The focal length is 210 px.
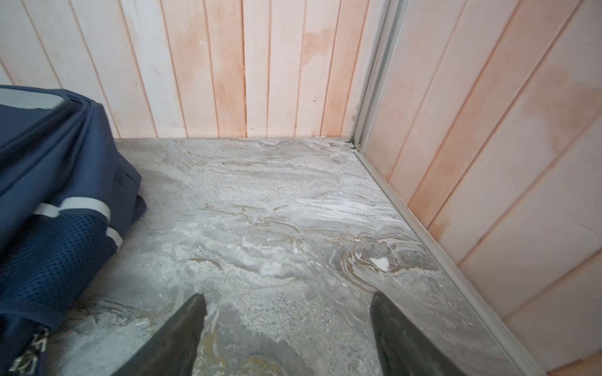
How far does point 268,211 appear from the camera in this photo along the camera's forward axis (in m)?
0.30

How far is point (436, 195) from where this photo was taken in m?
0.35

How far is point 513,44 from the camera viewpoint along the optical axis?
24.2 centimetres

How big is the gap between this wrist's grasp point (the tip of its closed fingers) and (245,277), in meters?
0.14

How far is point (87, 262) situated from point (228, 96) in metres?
0.38

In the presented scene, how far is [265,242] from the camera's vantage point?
10.26 inches

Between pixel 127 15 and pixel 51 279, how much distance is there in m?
0.42

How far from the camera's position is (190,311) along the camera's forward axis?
0.08 metres

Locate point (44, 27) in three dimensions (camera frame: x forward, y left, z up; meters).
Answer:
(0.358, 0.413, 0.252)

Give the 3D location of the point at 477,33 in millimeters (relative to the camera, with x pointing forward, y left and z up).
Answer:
(277, -253, 185)

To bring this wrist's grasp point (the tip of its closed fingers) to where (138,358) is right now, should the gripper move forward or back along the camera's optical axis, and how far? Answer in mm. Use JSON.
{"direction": "back", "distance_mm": 34}

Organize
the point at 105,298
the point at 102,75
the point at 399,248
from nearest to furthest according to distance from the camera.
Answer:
the point at 105,298, the point at 399,248, the point at 102,75

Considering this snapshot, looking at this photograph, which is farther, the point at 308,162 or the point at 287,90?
the point at 287,90

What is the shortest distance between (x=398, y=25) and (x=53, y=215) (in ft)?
1.85

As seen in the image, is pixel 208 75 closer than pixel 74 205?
No

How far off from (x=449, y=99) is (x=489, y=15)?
9.6cm

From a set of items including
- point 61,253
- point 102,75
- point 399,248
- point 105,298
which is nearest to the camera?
point 61,253

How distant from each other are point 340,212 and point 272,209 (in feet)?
0.33

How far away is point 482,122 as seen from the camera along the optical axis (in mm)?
277

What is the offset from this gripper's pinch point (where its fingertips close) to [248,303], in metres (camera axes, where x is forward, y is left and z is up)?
(0.110, 0.036, -0.059)

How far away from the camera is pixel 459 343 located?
0.629ft

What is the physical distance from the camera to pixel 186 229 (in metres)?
0.27

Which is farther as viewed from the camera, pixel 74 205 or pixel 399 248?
pixel 399 248

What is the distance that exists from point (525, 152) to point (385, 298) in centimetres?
28.4

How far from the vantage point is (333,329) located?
193 mm

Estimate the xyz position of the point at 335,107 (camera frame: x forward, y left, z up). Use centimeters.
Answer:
(50.8, -11.9, 17.3)

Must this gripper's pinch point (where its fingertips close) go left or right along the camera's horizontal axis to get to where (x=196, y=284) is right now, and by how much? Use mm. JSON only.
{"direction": "left", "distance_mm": 91}
